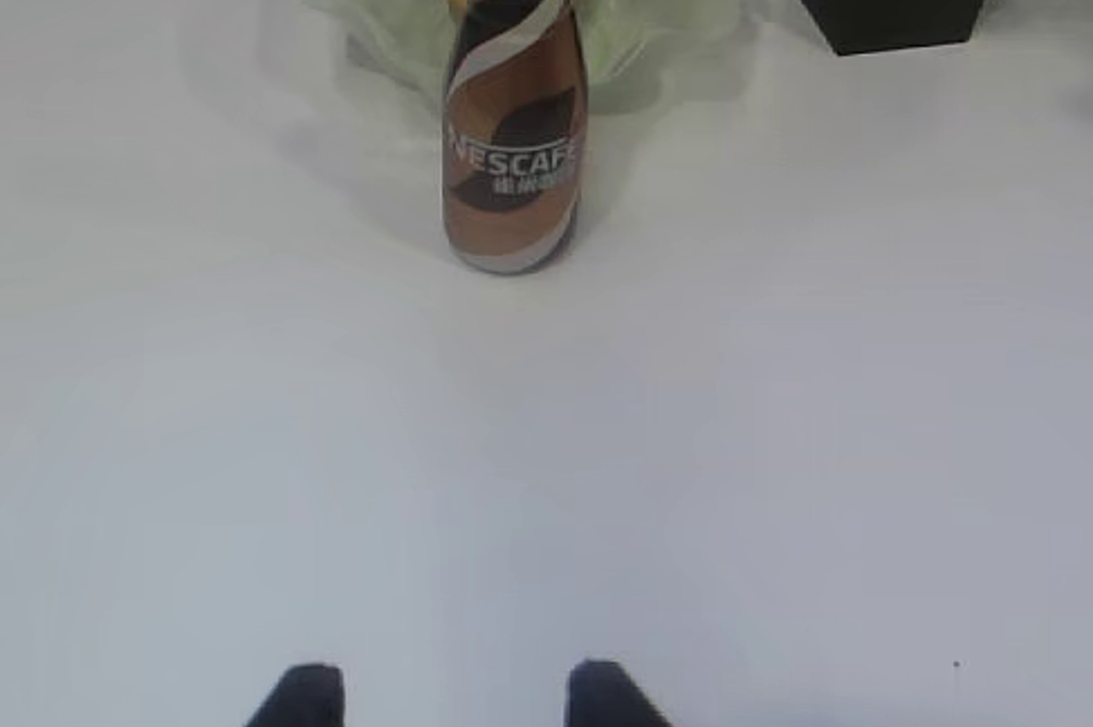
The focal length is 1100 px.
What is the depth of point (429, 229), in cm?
49.1
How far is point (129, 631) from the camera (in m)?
0.371
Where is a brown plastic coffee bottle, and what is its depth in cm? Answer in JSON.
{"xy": [512, 153], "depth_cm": 42.0}
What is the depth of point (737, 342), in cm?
44.6
